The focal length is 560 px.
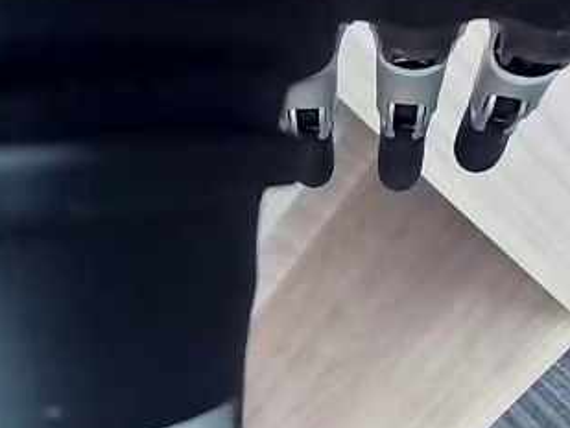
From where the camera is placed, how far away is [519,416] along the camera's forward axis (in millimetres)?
590

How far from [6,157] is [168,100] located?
0.01 m

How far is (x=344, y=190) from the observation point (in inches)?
30.78

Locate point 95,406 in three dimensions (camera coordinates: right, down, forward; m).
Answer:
(-0.019, 0.019, 0.054)

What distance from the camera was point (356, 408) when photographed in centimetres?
65.5

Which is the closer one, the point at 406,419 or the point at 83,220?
the point at 83,220

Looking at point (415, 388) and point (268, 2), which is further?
point (415, 388)

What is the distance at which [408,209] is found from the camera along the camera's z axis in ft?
2.36

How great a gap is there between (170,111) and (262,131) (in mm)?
11

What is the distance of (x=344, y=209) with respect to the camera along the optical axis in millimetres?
793

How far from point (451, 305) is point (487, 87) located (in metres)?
0.52

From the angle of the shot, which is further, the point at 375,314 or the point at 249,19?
the point at 375,314

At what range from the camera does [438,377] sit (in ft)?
1.98

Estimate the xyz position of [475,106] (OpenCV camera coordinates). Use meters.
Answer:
(0.054, -0.030, 0.165)

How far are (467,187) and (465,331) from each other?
332 millimetres

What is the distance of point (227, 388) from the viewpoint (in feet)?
0.21

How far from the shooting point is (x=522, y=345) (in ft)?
1.83

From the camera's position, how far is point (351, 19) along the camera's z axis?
0.243 feet

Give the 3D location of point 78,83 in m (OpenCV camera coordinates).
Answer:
(-0.017, -0.010, 0.049)

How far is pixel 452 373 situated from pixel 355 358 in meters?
0.13
